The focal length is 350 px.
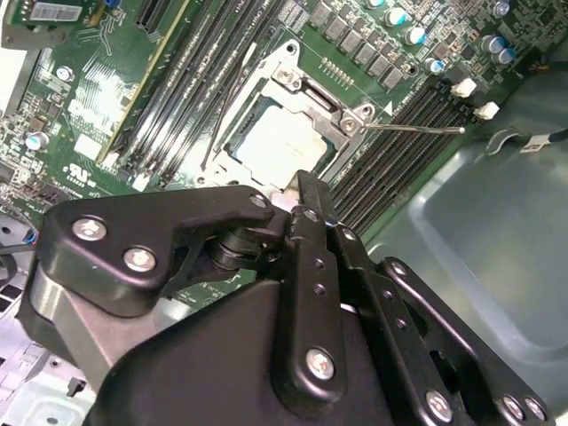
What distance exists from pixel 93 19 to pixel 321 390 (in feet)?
0.650

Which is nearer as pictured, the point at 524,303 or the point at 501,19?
the point at 524,303

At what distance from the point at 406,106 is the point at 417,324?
0.145 meters

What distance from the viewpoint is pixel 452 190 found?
0.217 metres

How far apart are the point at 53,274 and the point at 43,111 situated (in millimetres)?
180

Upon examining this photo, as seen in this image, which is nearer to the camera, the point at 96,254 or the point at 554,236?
the point at 96,254

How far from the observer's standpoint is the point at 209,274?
10.8cm

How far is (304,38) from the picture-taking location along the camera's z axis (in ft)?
0.627

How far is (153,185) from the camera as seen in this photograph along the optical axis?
0.214m

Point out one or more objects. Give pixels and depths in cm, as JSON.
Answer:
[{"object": "thin socket lever", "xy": [417, 128], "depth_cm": 20.8}, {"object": "cpu", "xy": [279, 143], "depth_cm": 21.0}]

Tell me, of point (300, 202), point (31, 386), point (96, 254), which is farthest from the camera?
point (31, 386)

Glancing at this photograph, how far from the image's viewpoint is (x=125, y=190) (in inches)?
9.03

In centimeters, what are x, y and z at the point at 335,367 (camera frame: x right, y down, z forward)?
(1.0, 2.9, 6.4)

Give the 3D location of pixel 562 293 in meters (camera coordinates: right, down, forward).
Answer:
(0.108, 0.032, 0.134)

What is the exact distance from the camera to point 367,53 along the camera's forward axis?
7.45 inches

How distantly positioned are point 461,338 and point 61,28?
0.200m

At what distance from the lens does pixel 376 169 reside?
22.5cm

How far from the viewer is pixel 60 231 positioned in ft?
0.214
